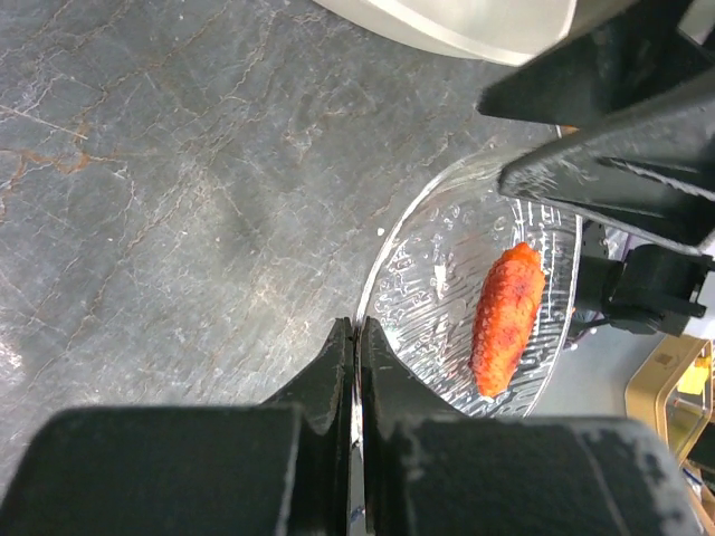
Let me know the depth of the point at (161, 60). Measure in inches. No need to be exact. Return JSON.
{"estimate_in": 10}

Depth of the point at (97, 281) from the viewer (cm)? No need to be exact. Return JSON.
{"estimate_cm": 25}

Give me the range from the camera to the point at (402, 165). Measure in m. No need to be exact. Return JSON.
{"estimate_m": 0.37}

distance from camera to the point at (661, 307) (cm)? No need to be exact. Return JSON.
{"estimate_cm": 41}

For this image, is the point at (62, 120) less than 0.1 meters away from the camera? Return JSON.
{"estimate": false}

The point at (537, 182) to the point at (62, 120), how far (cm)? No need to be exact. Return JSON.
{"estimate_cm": 24}

